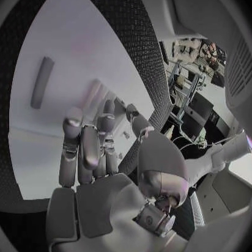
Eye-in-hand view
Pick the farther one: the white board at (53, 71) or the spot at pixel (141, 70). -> Farther: the spot at pixel (141, 70)
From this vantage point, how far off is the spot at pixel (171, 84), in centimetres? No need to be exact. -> The camera is 107 centimetres from the spot at pixel (171, 84).
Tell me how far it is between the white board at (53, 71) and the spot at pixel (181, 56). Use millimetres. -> Approximately 2612 millimetres.
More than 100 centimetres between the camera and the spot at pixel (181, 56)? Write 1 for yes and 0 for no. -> 1
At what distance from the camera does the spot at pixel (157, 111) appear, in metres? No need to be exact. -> The camera is 0.38 metres from the spot at pixel (157, 111).
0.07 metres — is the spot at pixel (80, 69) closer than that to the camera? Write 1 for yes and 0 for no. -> 0
